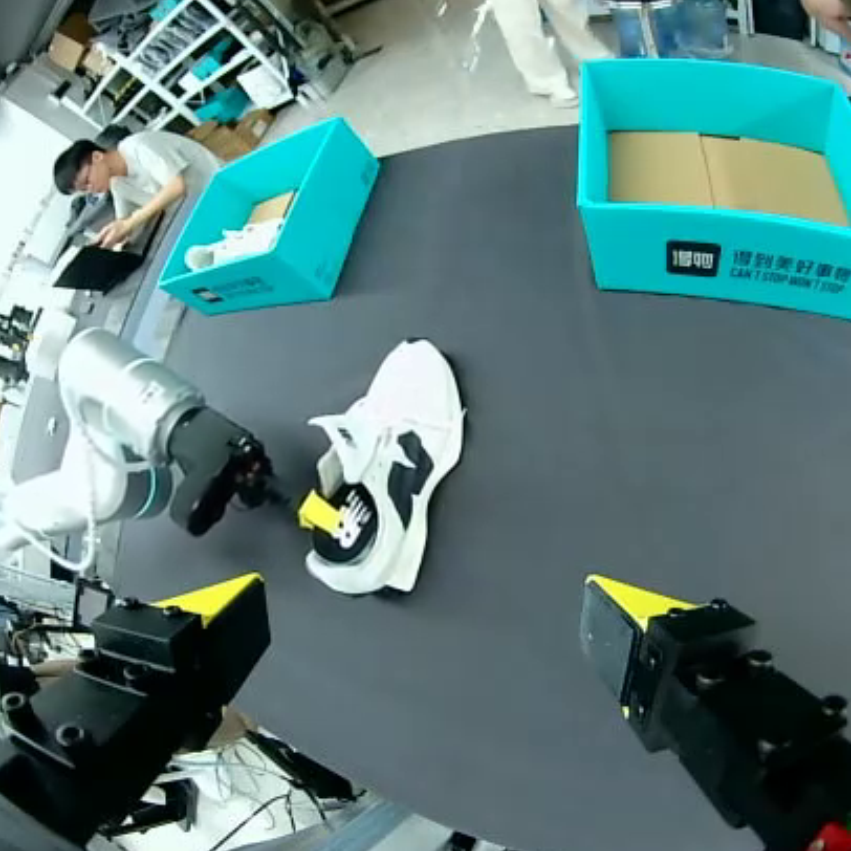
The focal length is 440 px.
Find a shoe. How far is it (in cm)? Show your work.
Position in the image: (397, 443)
Edges: (320, 465), (452, 469)
Size in the image = sqrt((452 - 320)^2 + (469 - 465)^2) = 132 px
Real size ≈ 14.2 cm
Depth = focal length * real size / size in the image = 440 * 14.2 / 132 = 47.3 cm
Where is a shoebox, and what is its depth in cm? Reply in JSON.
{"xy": [321, 164], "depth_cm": 58.5}
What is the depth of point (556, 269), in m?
0.50
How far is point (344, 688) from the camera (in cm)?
46.5
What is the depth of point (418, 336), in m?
0.56
